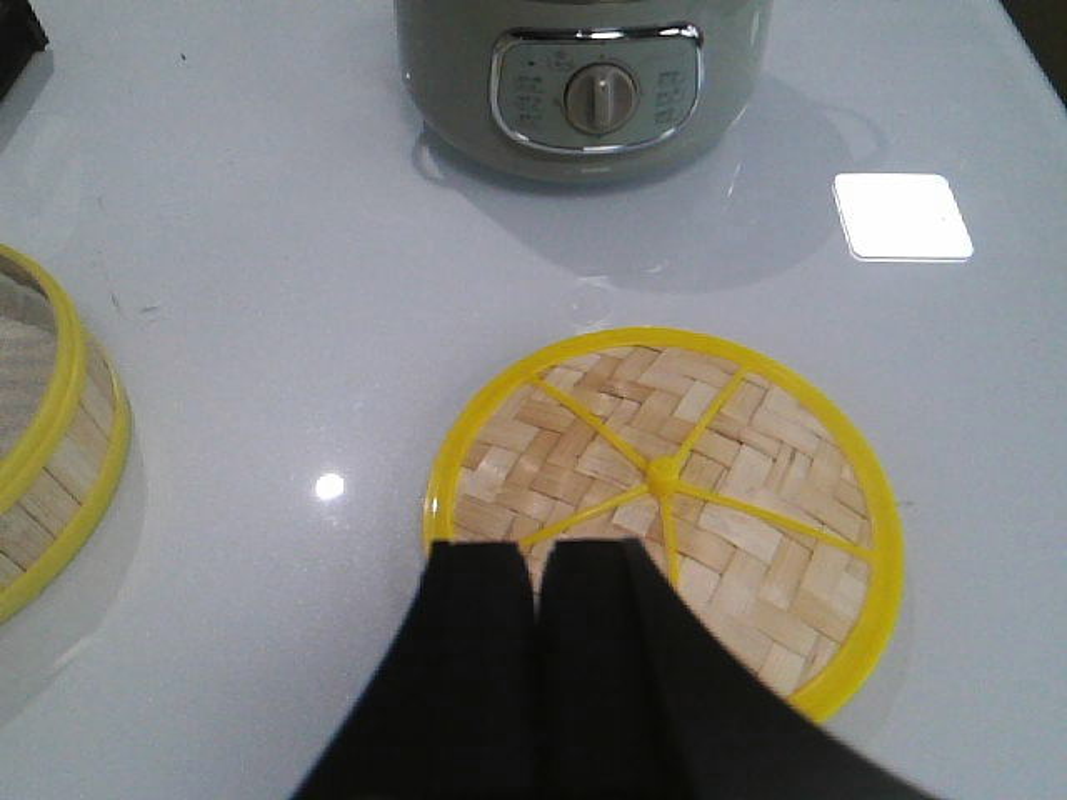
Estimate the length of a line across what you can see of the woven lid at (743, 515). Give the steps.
Real size ≈ 21.6 cm
Opposite edges: (480, 393), (899, 588)
Size in pixels = √((899 - 480)² + (588 - 393)²) = 462 px
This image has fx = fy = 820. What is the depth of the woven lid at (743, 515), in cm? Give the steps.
Depth = focal length × real size / size in pixels = 820 × 21.6 / 462 = 38.3 cm
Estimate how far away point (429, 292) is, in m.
0.50
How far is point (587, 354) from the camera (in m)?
0.44
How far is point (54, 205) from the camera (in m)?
0.55
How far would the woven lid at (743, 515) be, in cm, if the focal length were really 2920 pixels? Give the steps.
Depth = focal length × real size / size in pixels = 2920 × 21.6 / 462 = 136.5 cm
